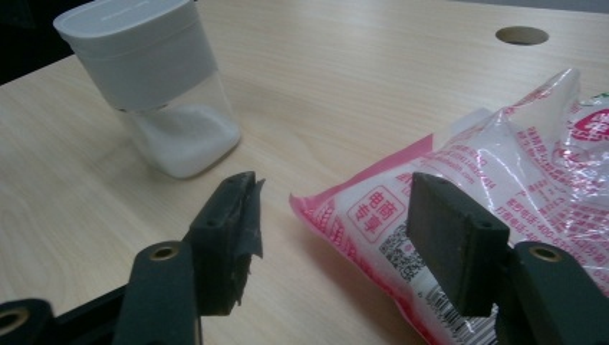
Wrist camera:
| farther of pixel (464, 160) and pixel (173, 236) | pixel (173, 236) |
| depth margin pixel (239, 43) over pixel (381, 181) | 266 mm |
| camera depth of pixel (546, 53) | 317 mm |
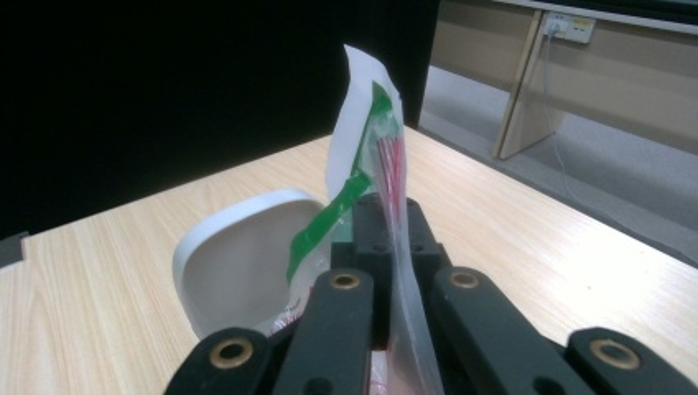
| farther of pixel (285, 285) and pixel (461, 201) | pixel (461, 201) |
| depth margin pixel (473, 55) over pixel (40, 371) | 1412 mm |
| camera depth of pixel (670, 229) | 1421 mm |
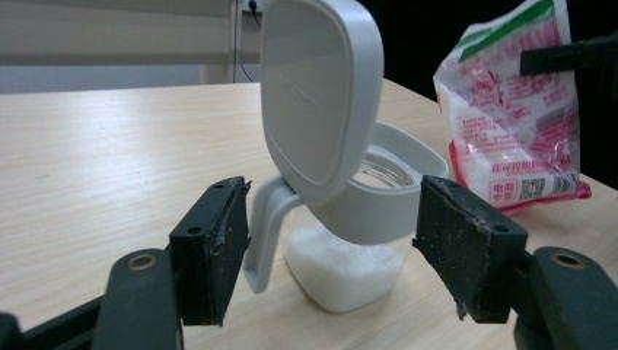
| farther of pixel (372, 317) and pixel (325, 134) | pixel (372, 317) |
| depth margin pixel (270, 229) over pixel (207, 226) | 86 mm |
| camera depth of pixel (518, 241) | 68 mm |
